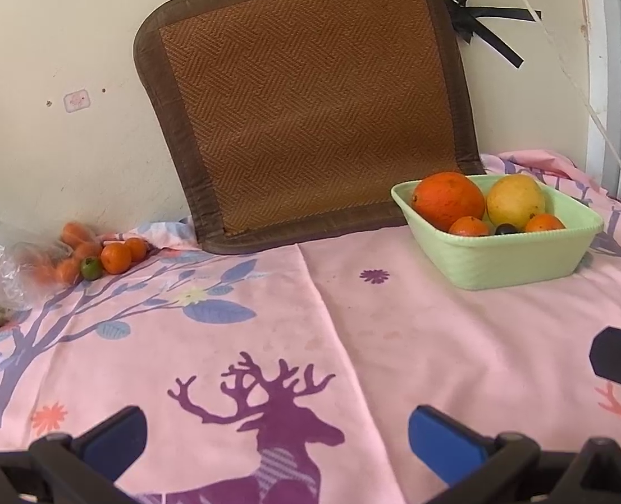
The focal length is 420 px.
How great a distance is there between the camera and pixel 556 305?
0.29 meters

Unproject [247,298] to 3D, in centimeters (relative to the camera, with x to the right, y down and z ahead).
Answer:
(-5.4, 4.0, 35.7)

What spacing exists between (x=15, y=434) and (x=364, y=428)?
245 mm

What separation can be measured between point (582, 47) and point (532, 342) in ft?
1.81

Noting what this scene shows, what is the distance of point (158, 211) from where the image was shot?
1.721ft

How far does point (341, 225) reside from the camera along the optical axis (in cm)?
47.1

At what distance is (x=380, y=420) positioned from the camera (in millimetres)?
216

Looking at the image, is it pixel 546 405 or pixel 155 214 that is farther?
pixel 155 214

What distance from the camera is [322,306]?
0.32 meters

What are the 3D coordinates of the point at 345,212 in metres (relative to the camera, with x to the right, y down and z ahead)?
(0.041, -0.047, 0.492)

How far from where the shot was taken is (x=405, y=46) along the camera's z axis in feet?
1.53

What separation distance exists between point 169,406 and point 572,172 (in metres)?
0.60

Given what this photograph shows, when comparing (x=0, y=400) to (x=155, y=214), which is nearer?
(x=0, y=400)

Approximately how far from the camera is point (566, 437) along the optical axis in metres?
0.18

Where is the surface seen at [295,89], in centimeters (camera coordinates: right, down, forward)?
(-1.5, -19.6, 47.5)

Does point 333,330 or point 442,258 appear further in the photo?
point 442,258

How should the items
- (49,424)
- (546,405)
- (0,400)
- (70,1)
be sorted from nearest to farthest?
(546,405) → (49,424) → (0,400) → (70,1)

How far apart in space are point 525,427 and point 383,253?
0.23 meters

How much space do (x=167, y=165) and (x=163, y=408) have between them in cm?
34.5

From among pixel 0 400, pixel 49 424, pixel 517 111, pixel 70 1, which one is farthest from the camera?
pixel 517 111

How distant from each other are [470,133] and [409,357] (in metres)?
0.38

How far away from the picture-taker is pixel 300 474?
0.19 meters

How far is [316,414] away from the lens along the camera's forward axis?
0.23 m
